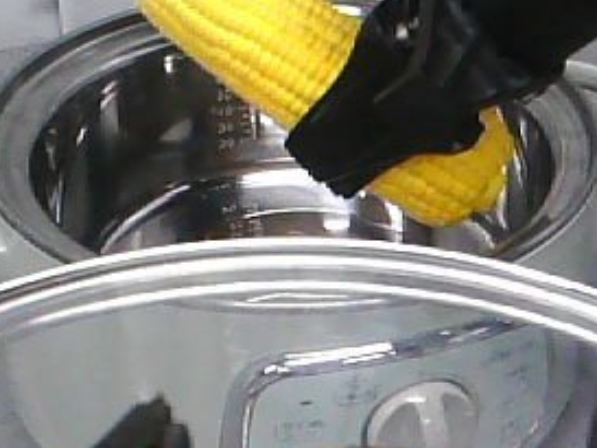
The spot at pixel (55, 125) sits 43.6 cm from the camera.
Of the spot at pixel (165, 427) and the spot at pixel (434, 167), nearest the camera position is the spot at pixel (165, 427).
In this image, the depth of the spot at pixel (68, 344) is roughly 34.8 cm.
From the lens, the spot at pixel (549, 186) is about 38.9 cm away.
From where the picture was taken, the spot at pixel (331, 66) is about 37.1 cm away.
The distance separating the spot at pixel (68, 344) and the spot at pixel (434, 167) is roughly 13.4 cm.
